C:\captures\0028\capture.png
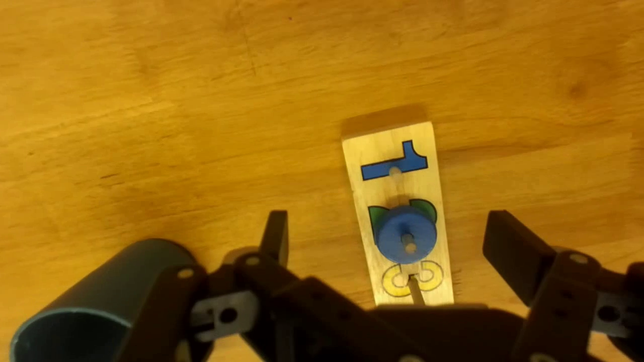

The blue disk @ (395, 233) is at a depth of 22 centimeters.
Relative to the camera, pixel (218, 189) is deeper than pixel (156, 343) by 16 centimeters.
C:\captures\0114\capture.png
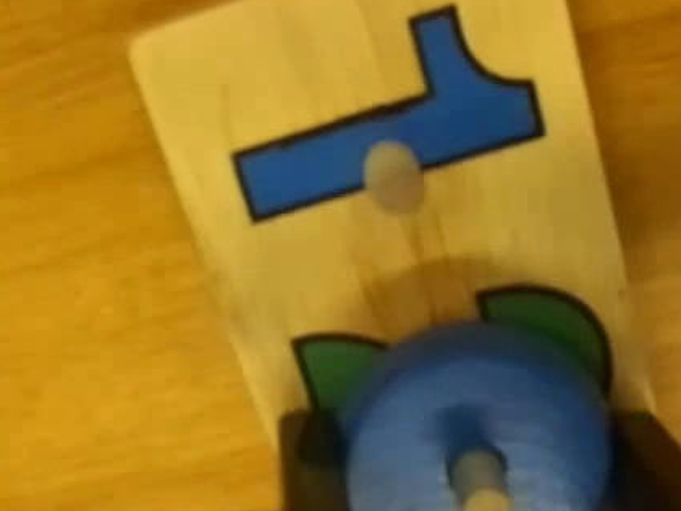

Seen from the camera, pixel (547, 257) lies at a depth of 16 centimeters.
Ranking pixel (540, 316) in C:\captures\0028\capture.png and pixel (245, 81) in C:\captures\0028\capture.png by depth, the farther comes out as pixel (245, 81) in C:\captures\0028\capture.png.
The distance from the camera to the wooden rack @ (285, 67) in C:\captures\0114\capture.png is 15 centimeters.
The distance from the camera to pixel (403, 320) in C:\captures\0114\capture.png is 16 centimeters.
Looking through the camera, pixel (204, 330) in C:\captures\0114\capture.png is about 17 centimeters away.
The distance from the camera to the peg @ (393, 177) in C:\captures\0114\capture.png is 16 centimeters.
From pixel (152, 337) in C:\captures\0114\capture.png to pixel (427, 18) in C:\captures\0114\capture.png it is 6 centimeters.
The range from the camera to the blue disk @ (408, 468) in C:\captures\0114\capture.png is 15 centimeters.
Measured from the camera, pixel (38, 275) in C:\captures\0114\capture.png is 17 centimeters away.
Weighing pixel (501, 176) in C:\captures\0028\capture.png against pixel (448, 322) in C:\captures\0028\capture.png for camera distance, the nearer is pixel (448, 322) in C:\captures\0028\capture.png.
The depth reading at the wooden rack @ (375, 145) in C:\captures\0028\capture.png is 21 centimeters.
